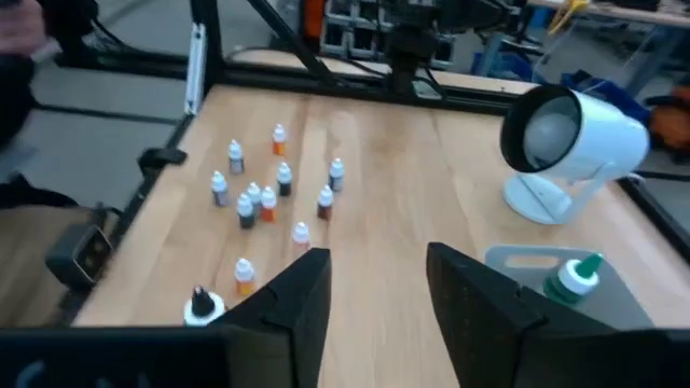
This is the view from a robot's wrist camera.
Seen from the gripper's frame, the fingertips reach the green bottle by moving 18.9 centimetres to the right, 12.6 centimetres down and 16.6 centimetres forward.
